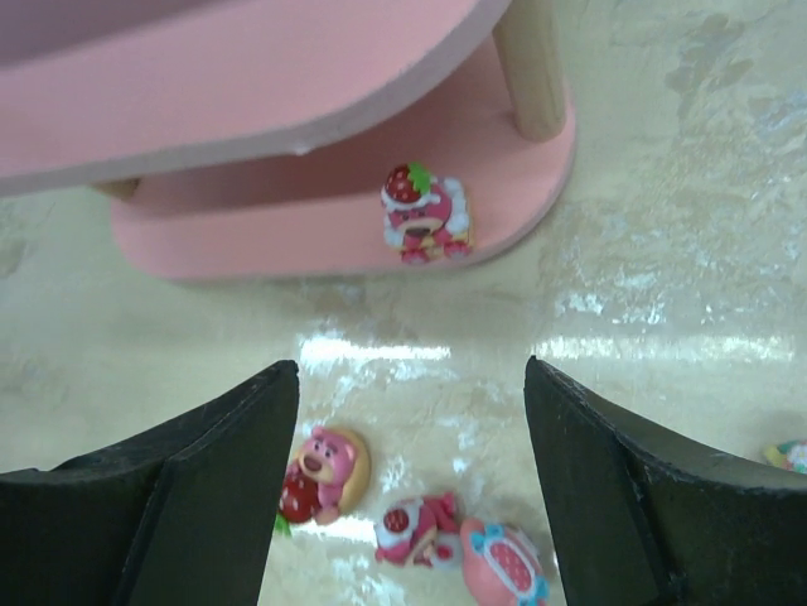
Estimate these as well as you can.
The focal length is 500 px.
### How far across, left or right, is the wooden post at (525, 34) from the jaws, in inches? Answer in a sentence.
To line the gripper up with the wooden post at (525, 34), it needs to move 2.0 in to the right.

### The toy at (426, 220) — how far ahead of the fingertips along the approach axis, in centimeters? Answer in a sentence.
For the fingertips to be even with the toy at (426, 220), the arm must advance 13.5 cm.

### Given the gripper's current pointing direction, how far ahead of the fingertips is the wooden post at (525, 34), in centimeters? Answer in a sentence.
Looking down the gripper's axis, the fingertips are behind the wooden post at (525, 34) by 15.2 cm.

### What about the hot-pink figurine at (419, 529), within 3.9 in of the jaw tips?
No

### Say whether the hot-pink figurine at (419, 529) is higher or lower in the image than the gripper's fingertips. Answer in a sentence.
In the image, the hot-pink figurine at (419, 529) appears lower than the gripper's fingertips.

